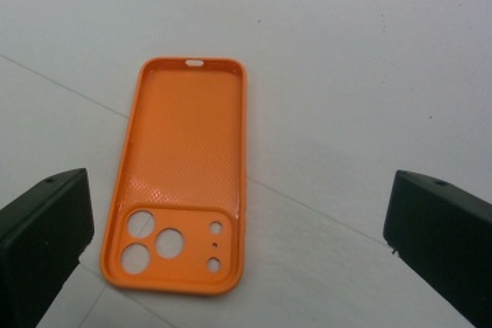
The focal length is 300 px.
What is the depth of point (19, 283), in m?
0.060
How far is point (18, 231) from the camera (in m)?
0.060
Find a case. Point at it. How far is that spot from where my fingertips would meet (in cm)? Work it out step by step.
Where the fingertips would meet: at (233, 186), depth ≈ 11.2 cm
Case: at (185, 170), depth ≈ 18.7 cm
Forward = object depth - fingertip depth = 18.7 - 11.2 = 7.5 cm
Right of the fingertips ≈ -2.4 cm
Down from the fingertips ≈ -0.5 cm
Total distance = √(forward² + right² + down²) = √(7.5² + (-2.4)² + (-0.5)²) = 7.9 cm
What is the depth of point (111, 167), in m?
0.191
